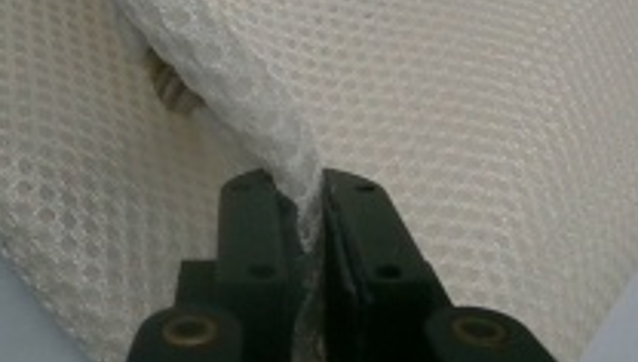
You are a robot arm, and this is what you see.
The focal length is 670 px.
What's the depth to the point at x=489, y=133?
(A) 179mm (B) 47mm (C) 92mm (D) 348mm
A
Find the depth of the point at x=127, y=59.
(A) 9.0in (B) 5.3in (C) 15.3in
B
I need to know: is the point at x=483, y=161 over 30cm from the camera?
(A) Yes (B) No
B
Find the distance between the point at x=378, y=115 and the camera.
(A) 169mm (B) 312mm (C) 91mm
A
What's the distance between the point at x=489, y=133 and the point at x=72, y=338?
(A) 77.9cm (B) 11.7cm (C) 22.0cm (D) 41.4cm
B
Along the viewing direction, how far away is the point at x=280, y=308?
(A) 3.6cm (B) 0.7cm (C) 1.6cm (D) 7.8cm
D
